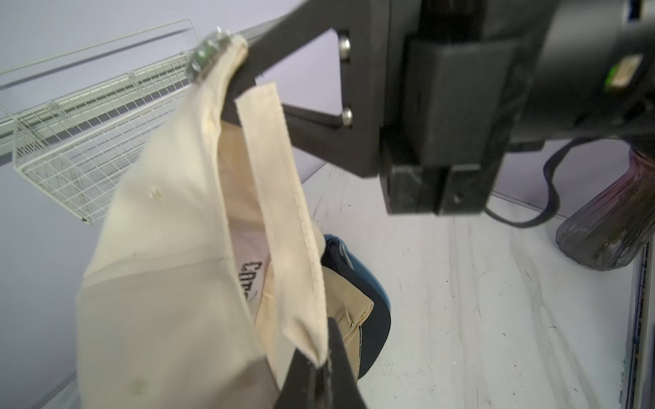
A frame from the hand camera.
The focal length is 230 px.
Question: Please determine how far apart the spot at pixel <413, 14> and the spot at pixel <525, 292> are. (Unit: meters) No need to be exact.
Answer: Roughly 0.55 metres

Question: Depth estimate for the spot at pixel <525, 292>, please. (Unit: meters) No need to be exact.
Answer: Roughly 0.43 metres

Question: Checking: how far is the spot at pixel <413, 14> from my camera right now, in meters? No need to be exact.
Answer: Roughly 0.07 metres

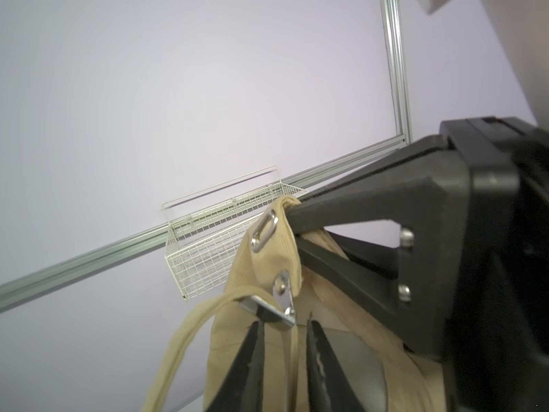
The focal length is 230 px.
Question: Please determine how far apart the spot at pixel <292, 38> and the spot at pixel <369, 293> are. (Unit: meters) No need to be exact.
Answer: Roughly 0.58 metres

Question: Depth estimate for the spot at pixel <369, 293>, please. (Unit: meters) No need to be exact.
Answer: Roughly 0.09 metres

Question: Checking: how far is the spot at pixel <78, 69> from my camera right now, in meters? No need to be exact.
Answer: Roughly 0.41 metres

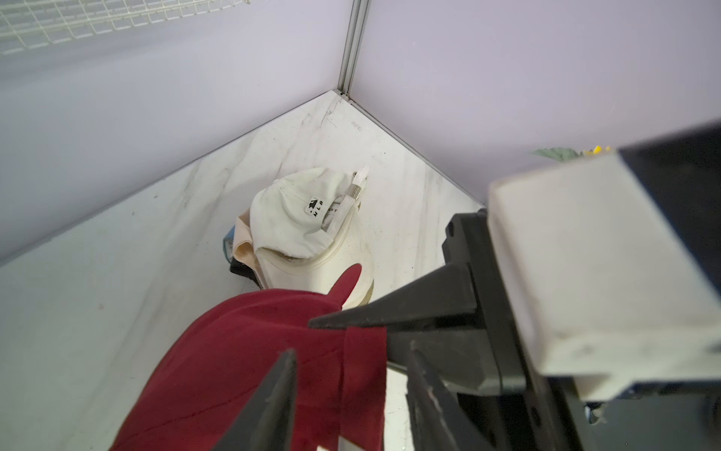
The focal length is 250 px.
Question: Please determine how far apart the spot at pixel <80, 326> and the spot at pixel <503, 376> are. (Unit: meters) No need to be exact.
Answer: Roughly 0.50 metres

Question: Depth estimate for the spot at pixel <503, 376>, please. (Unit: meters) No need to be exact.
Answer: Roughly 0.09 metres

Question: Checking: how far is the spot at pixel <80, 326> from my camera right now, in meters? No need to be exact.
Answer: Roughly 0.34 metres

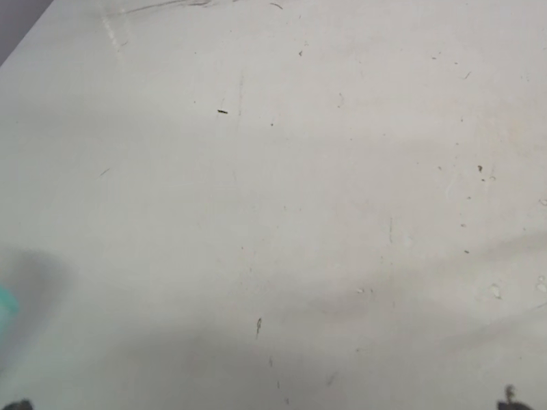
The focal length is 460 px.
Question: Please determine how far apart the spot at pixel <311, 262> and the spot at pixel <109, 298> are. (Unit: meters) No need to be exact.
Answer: Roughly 0.09 metres

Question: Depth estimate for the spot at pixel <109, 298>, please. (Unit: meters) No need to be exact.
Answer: Roughly 0.20 metres

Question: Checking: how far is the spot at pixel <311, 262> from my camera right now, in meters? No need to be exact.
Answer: Roughly 0.20 metres

